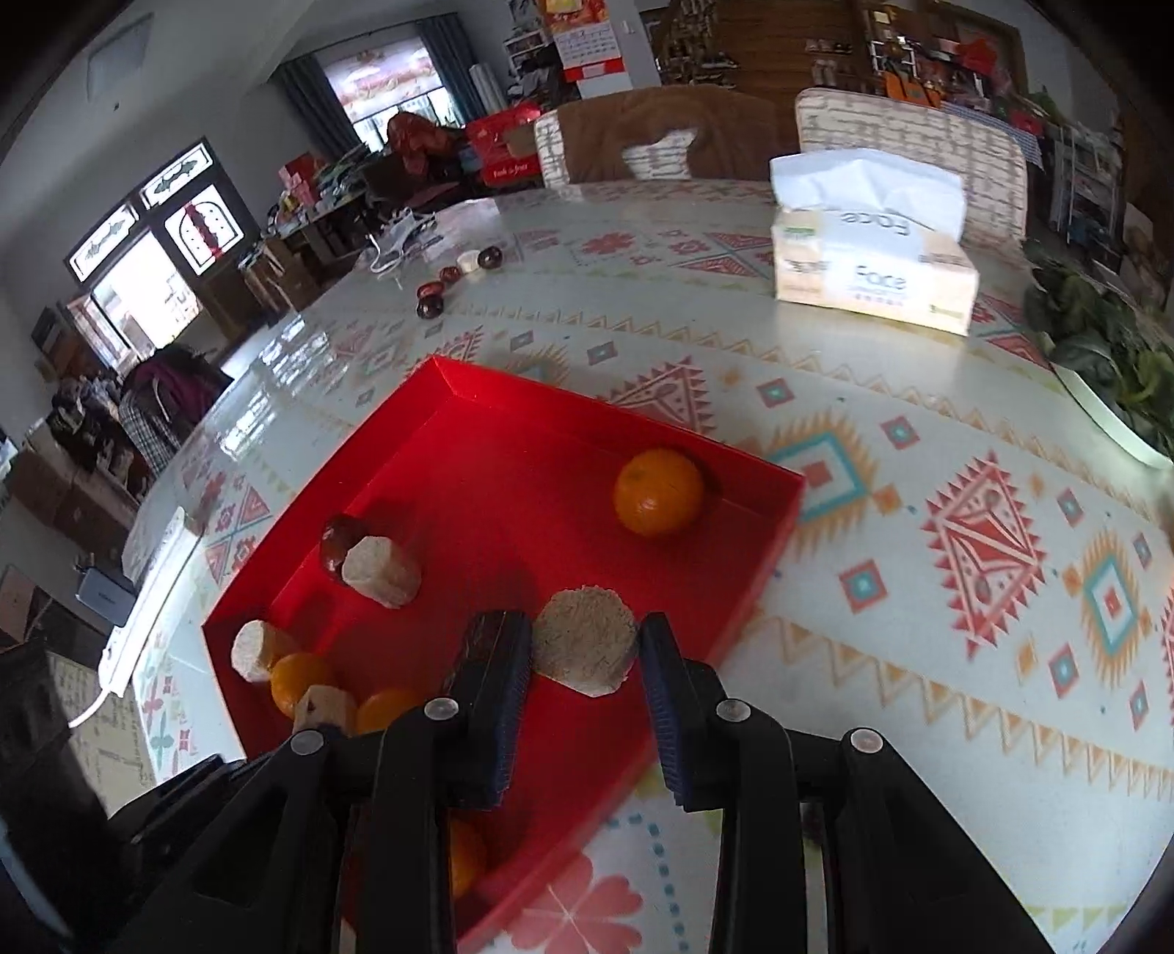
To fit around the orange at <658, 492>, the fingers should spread 36 mm.
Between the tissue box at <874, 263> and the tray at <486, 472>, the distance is 264 mm.
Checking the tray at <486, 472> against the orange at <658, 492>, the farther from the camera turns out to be the tray.
